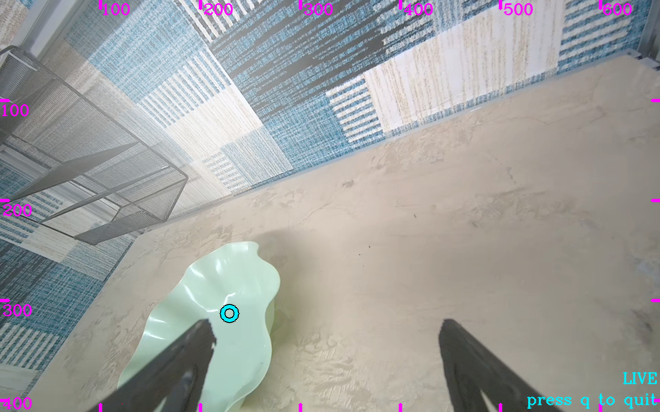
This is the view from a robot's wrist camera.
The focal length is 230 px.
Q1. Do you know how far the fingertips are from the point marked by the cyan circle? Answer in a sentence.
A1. The point marked by the cyan circle sits 30.8 centimeters from the gripper's fingertips.

